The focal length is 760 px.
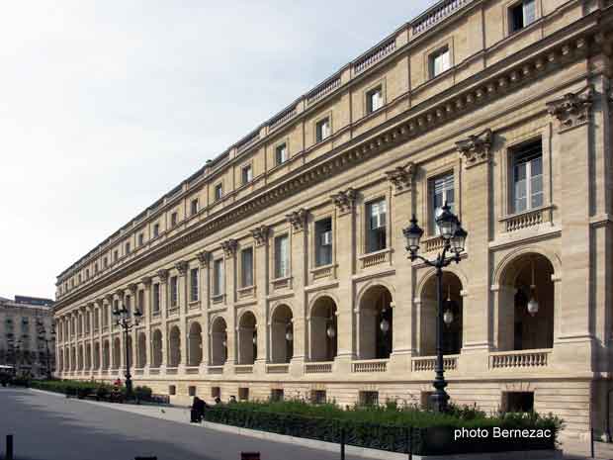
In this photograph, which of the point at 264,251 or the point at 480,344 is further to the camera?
the point at 264,251

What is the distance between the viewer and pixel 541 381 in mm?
25078

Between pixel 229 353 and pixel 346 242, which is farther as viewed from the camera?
pixel 229 353

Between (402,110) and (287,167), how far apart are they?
440 inches

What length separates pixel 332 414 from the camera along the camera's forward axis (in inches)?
878

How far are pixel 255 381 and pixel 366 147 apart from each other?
666 inches

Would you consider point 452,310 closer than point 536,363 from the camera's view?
No

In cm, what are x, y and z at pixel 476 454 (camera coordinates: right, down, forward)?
(397, 526, 1789)

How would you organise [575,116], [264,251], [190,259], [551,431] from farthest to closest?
[190,259] > [264,251] > [575,116] > [551,431]

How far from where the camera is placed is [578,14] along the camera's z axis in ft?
82.2

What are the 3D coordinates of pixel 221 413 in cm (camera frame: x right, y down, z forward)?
(-326, 705, 2944)

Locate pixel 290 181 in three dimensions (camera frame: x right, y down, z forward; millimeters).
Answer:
(-896, -2660, 41906)

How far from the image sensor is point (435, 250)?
30812mm

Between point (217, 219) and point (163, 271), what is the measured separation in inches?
501

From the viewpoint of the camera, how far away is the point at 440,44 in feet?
104

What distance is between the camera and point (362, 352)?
35.7 m

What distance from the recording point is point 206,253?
2119 inches

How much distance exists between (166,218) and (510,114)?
1595 inches

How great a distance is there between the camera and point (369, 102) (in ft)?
119

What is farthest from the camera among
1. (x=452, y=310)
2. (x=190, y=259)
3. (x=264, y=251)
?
(x=190, y=259)

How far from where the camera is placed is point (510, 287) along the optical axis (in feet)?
92.2

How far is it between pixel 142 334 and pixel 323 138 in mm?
34863

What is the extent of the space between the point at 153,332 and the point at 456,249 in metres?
48.7
